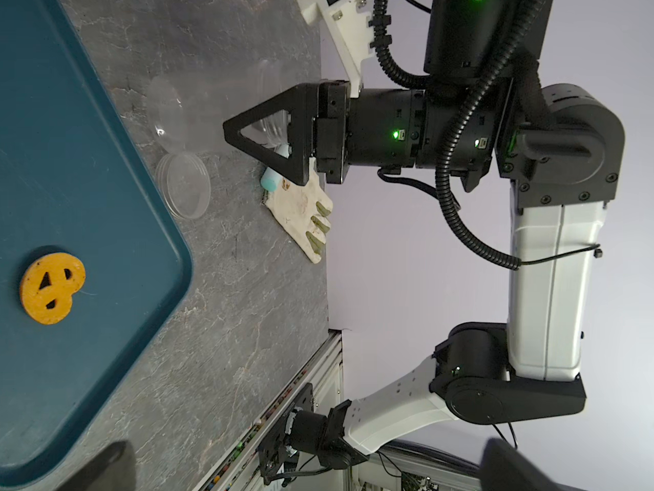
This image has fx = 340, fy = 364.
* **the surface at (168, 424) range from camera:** 33.3 cm
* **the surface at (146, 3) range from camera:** 31.3 cm
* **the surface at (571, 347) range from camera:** 30.7 cm
